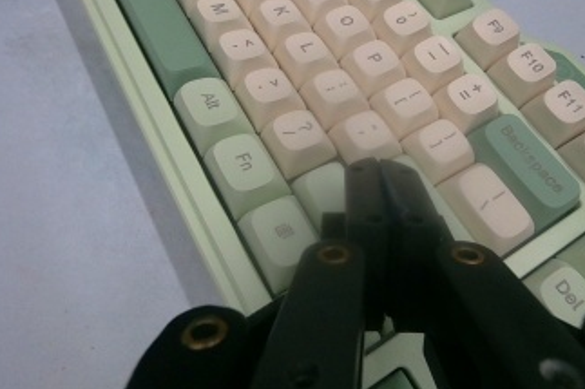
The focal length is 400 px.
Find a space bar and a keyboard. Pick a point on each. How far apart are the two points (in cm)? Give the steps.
Space bar: at (176, 53), depth ≈ 12.6 cm
Keyboard: at (299, 69), depth ≈ 12.9 cm
Difference across the image ≈ 3.9 cm
Depth difference = 12.9 - 12.6 = 0.3 cm
Total distance = √(difference across the image² + depth difference²) = √(3.9² + 0.3²) = 3.9 cm
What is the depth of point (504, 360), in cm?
5.1
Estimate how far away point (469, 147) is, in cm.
12.2
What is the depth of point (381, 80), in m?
0.131
